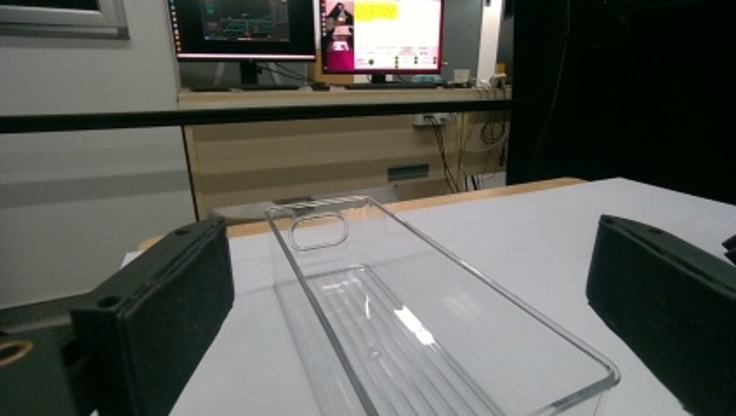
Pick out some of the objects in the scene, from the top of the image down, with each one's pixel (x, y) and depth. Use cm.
1. black computer monitor: [247, 33], 164.0 cm
2. black computer monitor: [374, 39], 180.7 cm
3. clear plastic bin: [382, 318], 30.0 cm

